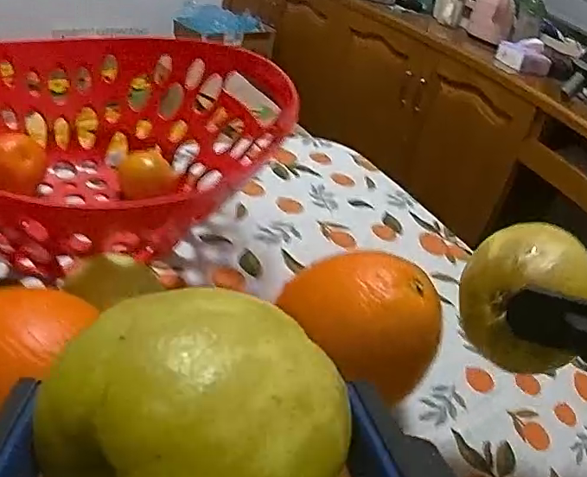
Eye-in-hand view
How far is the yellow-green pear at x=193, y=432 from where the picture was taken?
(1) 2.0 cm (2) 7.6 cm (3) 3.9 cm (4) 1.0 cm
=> (2)
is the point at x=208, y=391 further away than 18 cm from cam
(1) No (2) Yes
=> (1)
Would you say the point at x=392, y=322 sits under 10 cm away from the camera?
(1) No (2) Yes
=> (1)
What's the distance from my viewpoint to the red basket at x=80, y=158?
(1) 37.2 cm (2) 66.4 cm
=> (1)
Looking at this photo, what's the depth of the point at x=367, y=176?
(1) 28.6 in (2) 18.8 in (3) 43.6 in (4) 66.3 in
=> (2)
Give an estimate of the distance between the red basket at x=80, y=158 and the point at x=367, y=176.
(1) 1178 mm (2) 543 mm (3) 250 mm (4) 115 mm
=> (3)
